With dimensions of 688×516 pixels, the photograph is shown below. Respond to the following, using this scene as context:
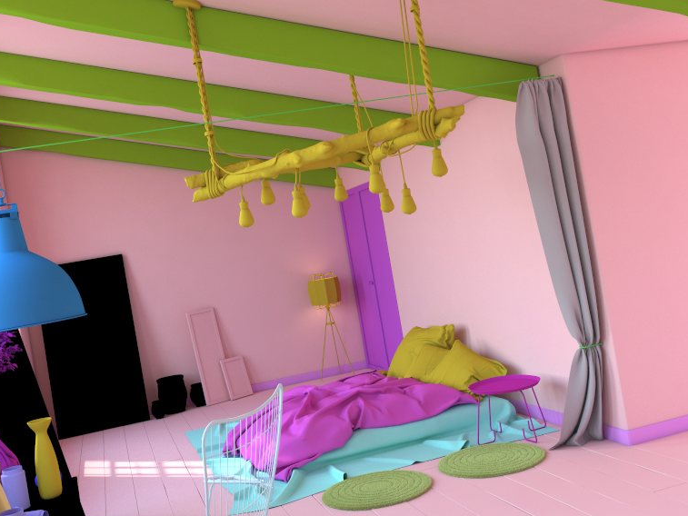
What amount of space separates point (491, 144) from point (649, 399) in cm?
255

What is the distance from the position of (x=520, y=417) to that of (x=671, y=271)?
1954mm

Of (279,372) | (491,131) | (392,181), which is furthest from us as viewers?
(279,372)

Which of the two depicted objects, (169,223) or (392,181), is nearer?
(392,181)

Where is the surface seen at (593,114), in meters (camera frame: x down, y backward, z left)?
(-1.07, -6.04, -1.86)

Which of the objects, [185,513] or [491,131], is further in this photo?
[491,131]

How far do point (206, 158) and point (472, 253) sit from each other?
182 inches

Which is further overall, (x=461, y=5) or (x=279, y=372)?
(x=279, y=372)

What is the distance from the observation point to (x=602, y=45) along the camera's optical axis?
19.5ft

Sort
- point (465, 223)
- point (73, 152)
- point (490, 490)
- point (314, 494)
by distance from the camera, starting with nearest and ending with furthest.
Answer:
1. point (490, 490)
2. point (314, 494)
3. point (465, 223)
4. point (73, 152)

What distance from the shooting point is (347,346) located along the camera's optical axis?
461 inches

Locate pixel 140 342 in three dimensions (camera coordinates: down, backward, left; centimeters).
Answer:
(115, -1085, 275)

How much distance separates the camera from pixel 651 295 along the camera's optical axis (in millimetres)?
6121

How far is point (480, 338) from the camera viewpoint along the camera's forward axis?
810cm

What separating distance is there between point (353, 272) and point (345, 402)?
15.1 ft

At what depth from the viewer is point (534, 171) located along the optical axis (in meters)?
6.02

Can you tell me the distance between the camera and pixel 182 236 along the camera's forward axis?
1106cm

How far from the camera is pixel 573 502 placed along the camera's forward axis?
5042 mm

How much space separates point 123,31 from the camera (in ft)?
17.6

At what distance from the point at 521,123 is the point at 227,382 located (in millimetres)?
6303

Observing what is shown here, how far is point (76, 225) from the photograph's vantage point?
35.0 ft

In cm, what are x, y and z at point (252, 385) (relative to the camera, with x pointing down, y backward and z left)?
(178, -1125, 128)

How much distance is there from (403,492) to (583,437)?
1.60m
